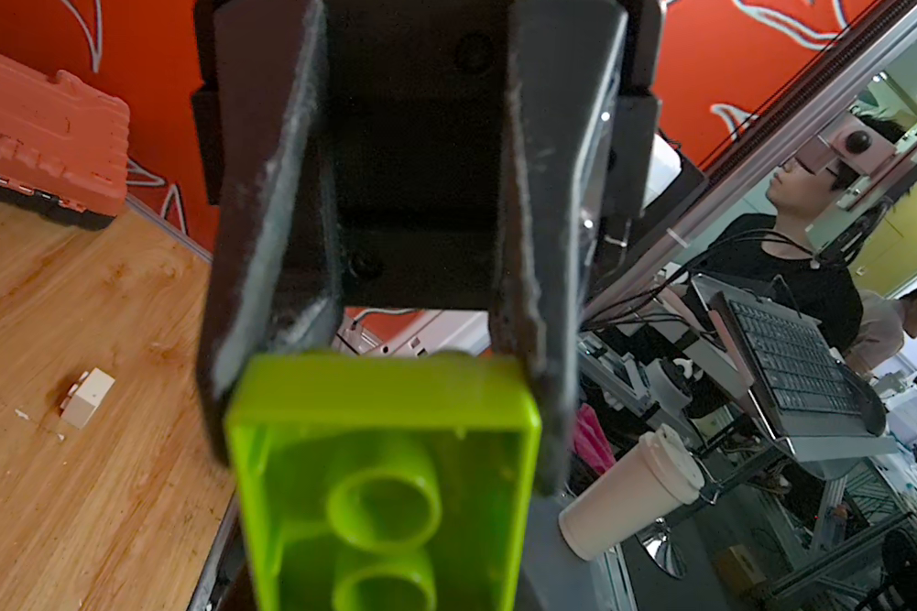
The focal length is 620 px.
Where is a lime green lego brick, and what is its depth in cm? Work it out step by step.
Location: (424, 533)
Edge pixels: (247, 552), (518, 556)
Size in pixels = √((518 - 247)² + (556 - 552)²) = 271 px
True size ≈ 3.2 cm
Depth = focal length · true size / size in pixels = 620 · 3.2 / 271 = 7.3 cm
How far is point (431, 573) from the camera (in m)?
0.07
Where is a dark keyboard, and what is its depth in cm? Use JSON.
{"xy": [803, 376], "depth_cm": 75.2}
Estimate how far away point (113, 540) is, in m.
0.47
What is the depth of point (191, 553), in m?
0.50
